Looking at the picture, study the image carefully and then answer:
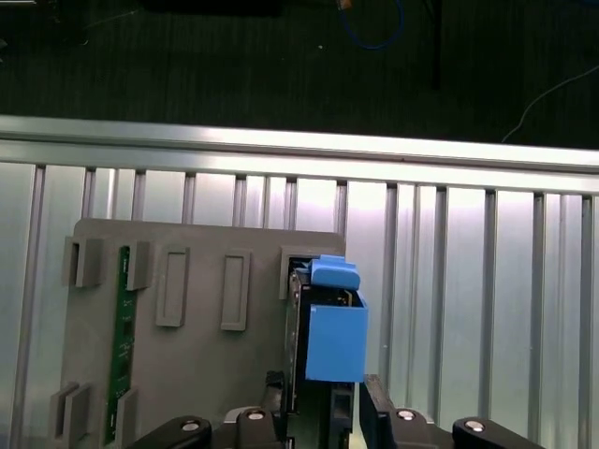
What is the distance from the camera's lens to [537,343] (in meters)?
0.288

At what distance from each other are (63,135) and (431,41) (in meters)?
1.139

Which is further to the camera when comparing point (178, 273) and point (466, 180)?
point (466, 180)

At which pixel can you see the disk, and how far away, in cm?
(333, 327), 12.6 cm

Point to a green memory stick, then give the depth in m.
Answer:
(120, 347), 0.254 m

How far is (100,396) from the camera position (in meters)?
0.271

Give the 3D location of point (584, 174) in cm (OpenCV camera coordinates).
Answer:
(23.0, -4.4, 29.5)

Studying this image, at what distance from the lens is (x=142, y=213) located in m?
0.287

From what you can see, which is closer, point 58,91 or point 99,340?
point 99,340

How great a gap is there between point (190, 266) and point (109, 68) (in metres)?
1.077

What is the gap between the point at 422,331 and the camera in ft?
0.941

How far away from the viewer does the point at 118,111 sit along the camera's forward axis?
1.087m

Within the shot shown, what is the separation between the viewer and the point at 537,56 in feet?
3.745

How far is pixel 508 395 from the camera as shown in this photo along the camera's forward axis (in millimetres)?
286

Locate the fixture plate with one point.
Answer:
(205, 373)

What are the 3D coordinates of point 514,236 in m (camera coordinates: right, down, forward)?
(0.170, 0.006, 0.292)

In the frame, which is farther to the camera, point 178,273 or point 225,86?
point 225,86

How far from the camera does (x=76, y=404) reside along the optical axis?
10.02 inches

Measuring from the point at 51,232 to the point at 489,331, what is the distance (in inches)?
13.74

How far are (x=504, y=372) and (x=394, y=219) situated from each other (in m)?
0.148
